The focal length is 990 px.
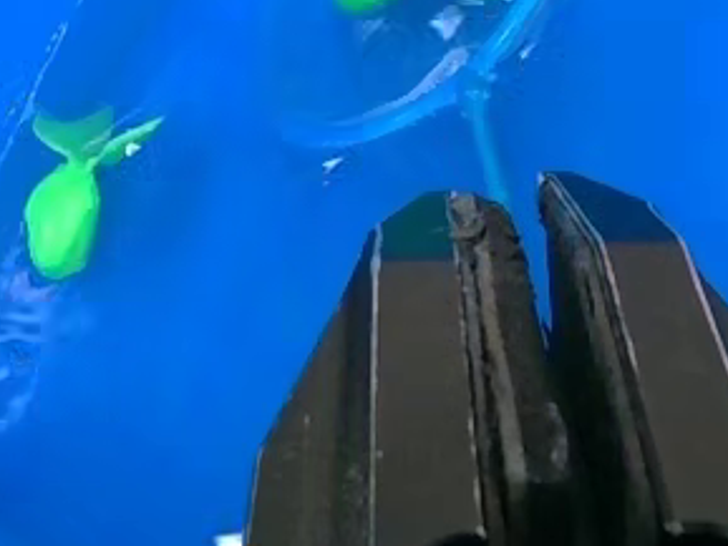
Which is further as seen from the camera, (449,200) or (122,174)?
(122,174)

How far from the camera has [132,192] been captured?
0.680ft

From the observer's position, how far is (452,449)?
0.061 metres

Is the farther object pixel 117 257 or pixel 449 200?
pixel 117 257

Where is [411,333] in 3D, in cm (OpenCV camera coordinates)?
(0.3, 0.4, 6.9)

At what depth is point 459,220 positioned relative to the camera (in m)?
0.082

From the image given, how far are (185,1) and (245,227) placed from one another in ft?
0.196

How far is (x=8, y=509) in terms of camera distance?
0.200m

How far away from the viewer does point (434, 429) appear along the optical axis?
2.45 inches

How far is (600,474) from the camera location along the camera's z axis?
0.064 metres

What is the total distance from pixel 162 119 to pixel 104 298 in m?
0.038

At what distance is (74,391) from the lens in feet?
0.662

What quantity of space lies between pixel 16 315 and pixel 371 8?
0.327 feet

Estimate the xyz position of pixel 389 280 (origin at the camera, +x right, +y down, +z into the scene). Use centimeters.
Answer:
(0.2, 0.0, 7.3)

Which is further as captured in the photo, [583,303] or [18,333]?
[18,333]

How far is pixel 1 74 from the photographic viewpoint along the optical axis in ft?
0.722

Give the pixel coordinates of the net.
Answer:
[311, 129]
